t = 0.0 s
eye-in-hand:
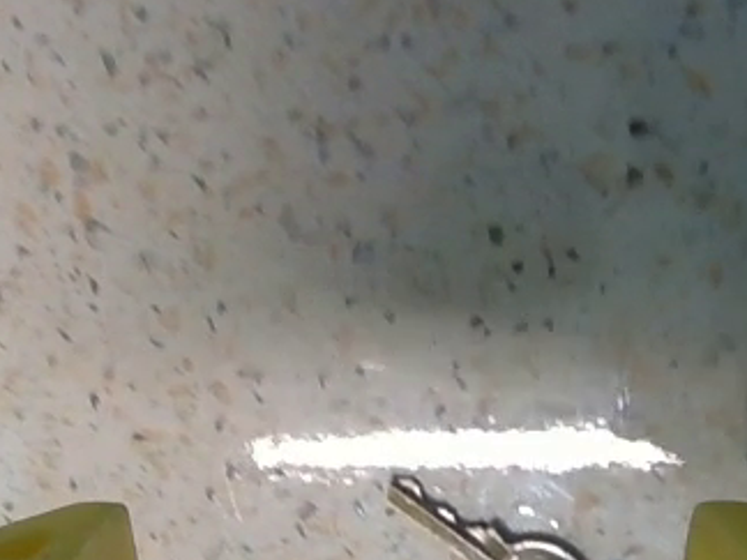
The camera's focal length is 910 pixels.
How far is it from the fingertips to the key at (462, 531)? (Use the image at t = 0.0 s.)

Approximately 2.9 centimetres.

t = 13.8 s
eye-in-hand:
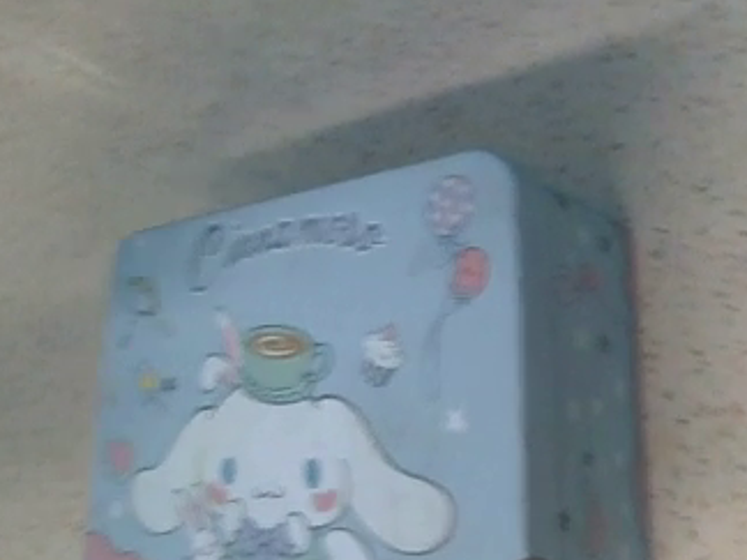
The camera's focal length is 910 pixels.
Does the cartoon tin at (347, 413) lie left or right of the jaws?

Should be left.

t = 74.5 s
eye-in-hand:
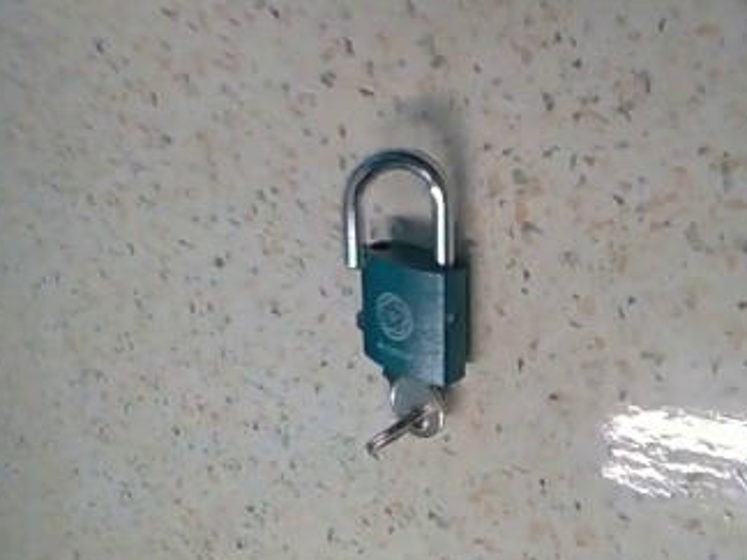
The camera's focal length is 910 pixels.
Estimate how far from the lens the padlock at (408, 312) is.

Maybe 17.9 centimetres.

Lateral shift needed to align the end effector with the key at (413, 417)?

Approximately 0.2 centimetres right.

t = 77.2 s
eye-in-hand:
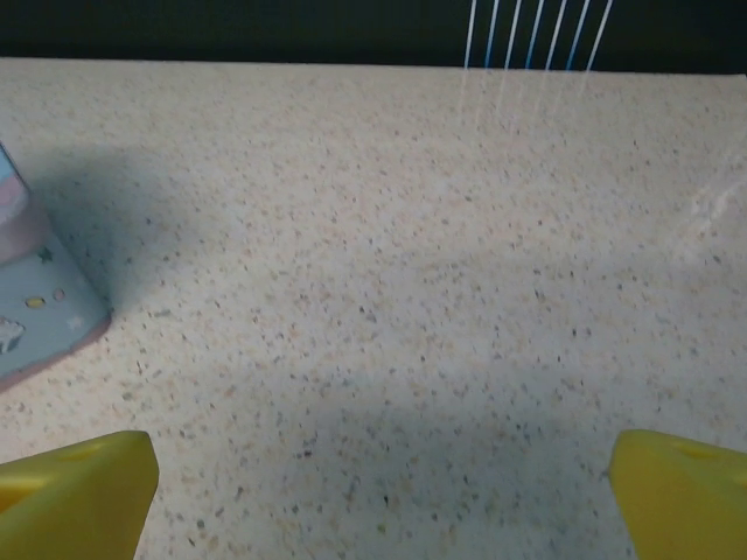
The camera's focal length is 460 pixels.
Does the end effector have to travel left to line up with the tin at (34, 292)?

yes

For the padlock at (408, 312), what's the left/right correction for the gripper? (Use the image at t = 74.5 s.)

Around 0.1 centimetres right.

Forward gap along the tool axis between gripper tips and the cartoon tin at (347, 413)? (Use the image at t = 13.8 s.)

12.8 centimetres or so.

